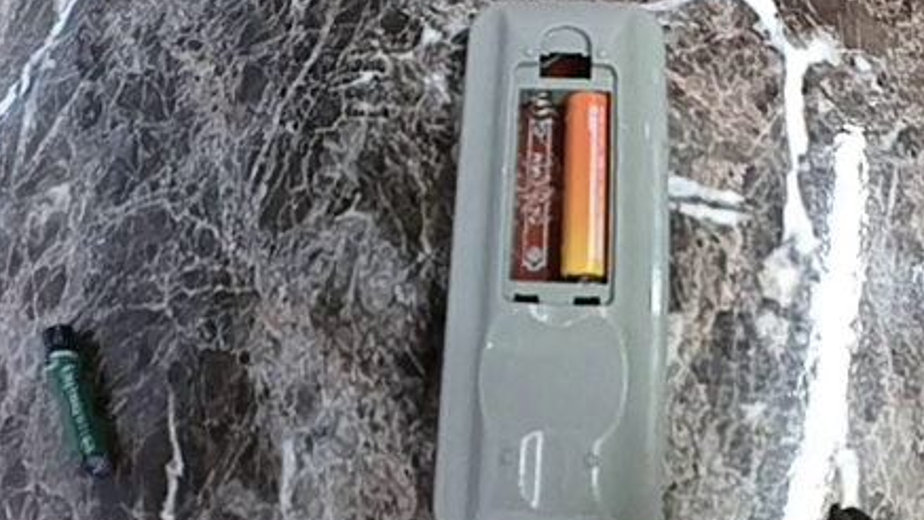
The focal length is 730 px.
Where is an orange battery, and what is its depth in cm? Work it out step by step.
Location: (590, 106)
Edges: (583, 277), (588, 91)
Size in pixels = √((588 − 583)² + (277 − 91)²) = 186 px
Physical size ≈ 4.3 cm
Distance from the camera = focal length × physical size ÷ size in pixels = 730 × 4.3 ÷ 186 = 16.9 cm
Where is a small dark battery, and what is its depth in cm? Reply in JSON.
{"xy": [64, 368], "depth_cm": 17.0}
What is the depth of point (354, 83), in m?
0.195
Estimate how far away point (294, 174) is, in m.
0.188
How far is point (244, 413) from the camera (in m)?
0.169
